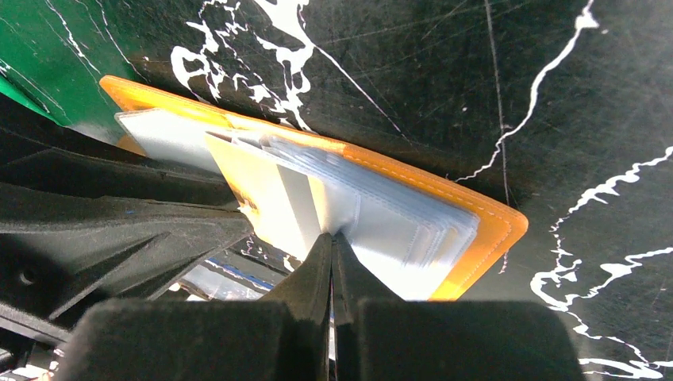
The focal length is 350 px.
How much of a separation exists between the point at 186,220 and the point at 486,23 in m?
0.122

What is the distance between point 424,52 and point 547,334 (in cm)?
6.0

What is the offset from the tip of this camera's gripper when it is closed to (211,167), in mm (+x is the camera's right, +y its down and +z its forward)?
(-54, -31, 3)

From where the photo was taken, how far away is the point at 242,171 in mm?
137

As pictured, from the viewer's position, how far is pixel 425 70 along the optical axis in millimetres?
76

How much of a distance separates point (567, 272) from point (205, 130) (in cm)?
13.8

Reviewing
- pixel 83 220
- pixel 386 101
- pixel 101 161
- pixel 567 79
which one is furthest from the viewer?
pixel 101 161

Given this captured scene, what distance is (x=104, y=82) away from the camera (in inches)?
5.17

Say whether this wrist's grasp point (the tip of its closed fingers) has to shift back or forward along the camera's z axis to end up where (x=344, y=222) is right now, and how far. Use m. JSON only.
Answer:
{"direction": "back", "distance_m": 0.019}

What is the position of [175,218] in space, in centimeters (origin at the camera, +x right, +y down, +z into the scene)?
(-6.3, 1.0, 13.4)

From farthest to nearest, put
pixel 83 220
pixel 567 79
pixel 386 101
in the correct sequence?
pixel 83 220 > pixel 386 101 > pixel 567 79

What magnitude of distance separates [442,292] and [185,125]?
0.417ft

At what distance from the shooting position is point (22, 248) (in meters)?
0.117

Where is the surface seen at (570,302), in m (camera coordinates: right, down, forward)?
(0.090, 0.041, 0.131)

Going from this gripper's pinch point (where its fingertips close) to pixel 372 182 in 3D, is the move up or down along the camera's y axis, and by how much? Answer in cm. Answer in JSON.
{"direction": "up", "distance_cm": 2.3}

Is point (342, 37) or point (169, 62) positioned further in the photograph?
point (169, 62)

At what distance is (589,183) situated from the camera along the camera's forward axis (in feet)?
0.269

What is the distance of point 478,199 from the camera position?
9.7cm

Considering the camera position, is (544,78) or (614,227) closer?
(544,78)

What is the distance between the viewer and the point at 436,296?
155 millimetres

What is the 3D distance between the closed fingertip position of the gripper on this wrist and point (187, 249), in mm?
63

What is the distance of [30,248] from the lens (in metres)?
0.118

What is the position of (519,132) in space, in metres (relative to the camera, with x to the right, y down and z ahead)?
(0.042, -0.014, 0.078)

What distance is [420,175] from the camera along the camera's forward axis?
0.102m

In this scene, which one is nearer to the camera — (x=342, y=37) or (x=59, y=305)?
(x=342, y=37)

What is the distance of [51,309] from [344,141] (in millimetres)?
124
